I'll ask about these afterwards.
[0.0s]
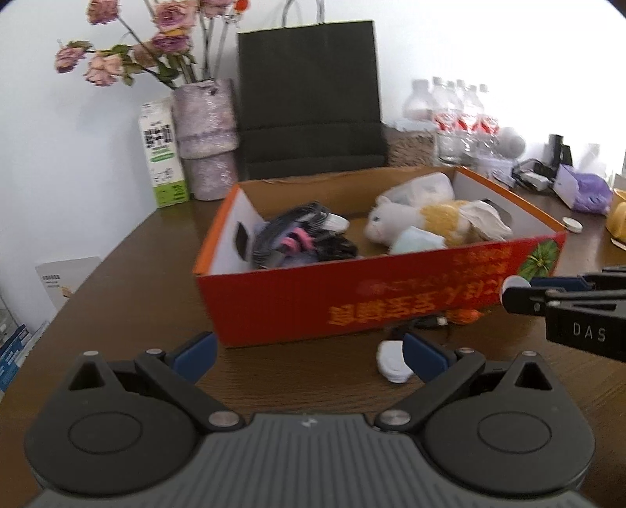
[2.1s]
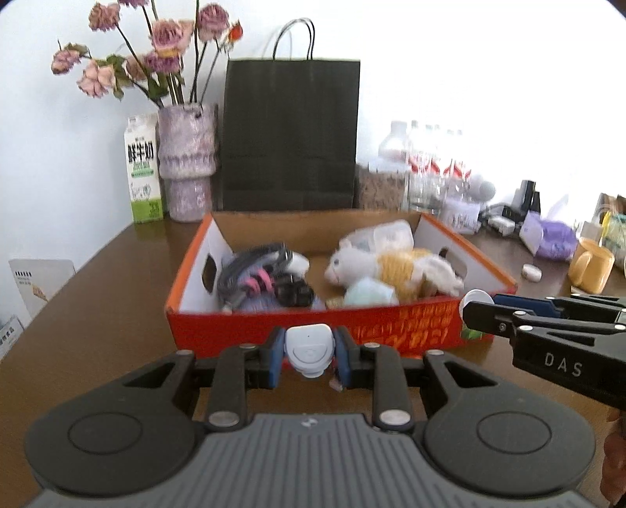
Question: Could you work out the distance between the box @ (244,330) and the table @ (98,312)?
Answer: 9.2 in

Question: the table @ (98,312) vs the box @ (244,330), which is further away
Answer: The table

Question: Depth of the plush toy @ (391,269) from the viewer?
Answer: 12.0 in

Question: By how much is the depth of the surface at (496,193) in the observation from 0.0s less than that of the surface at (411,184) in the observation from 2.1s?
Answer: 10.5 in

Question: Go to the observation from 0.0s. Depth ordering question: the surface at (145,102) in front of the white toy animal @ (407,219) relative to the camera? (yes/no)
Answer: No

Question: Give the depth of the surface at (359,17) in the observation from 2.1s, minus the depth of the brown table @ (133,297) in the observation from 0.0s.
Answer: 7.1 in

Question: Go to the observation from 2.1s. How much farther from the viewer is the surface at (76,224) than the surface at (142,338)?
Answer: 15.2 in

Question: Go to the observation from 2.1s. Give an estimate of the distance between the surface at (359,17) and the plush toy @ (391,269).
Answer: 22.9 in

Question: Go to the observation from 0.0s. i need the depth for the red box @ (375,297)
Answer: 8.0 in

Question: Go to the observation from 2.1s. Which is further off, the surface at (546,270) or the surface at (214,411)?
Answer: The surface at (546,270)

